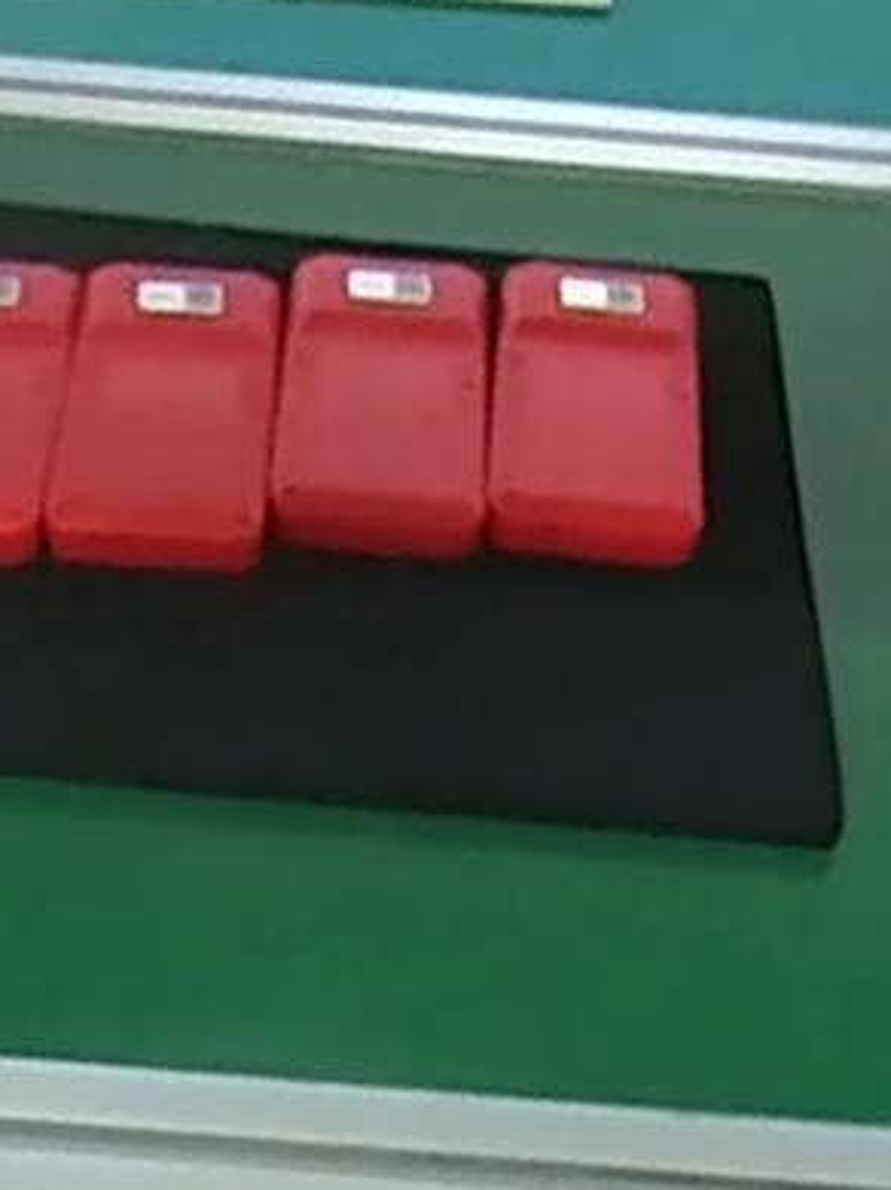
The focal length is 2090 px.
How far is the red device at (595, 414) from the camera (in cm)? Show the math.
Opposite edges: (595, 268), (595, 562)
True span ~ 8.9 cm
Span in pixels = 562 - 268 = 294 px
Depth = focal length * true span / span in pixels = 2090 * 8.9 / 294 = 63.3 cm
